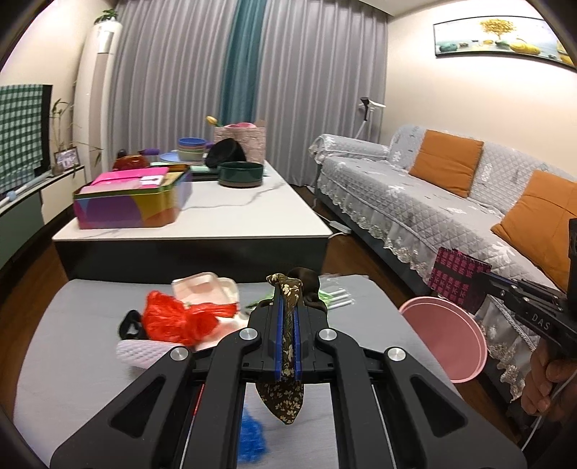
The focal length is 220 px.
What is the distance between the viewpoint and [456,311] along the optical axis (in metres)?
0.41

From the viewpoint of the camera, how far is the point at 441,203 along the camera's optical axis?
77.1cm

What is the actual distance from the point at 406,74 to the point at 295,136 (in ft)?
4.54

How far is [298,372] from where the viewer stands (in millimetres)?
64

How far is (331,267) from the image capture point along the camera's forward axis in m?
1.04

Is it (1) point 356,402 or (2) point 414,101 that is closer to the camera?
(1) point 356,402

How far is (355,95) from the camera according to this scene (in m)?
1.97

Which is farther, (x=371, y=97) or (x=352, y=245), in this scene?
(x=371, y=97)

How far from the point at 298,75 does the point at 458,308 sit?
7.384ft

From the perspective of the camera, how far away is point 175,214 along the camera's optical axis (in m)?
0.39

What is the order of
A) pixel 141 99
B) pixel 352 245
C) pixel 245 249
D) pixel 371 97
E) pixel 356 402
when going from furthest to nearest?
pixel 371 97, pixel 141 99, pixel 352 245, pixel 245 249, pixel 356 402

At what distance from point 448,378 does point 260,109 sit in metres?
2.24

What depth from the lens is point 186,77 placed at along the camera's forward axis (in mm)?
1520

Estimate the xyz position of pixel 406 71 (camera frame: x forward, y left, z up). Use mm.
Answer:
(1543, -1185, 1648)

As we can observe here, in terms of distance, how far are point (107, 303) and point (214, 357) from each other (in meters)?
0.38

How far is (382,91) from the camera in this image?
195.9 cm

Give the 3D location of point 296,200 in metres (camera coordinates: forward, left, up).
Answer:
(0.570, -0.019, 0.090)

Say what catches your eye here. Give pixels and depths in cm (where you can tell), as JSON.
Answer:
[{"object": "grey sofa", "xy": [433, 202], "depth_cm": 76.1}, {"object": "red plastic bag", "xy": [176, 318], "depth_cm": 24.5}, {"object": "brown floral cloth scrap", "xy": [288, 335], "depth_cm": 9.5}, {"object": "dark green pot", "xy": [240, 173], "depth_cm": 60.9}, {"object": "grey low table", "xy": [72, 343]}, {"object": "colourful tin", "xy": [133, 202], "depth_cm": 32.1}]
